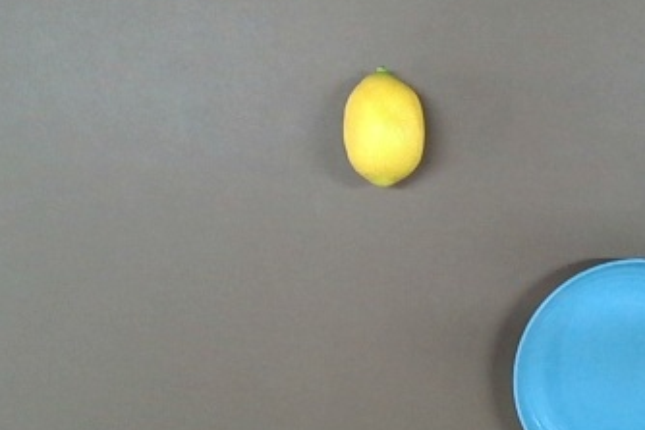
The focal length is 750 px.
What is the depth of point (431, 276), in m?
0.63
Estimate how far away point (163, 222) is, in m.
0.63
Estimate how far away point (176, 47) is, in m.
0.62
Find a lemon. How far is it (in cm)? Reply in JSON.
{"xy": [383, 118], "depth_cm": 56.1}
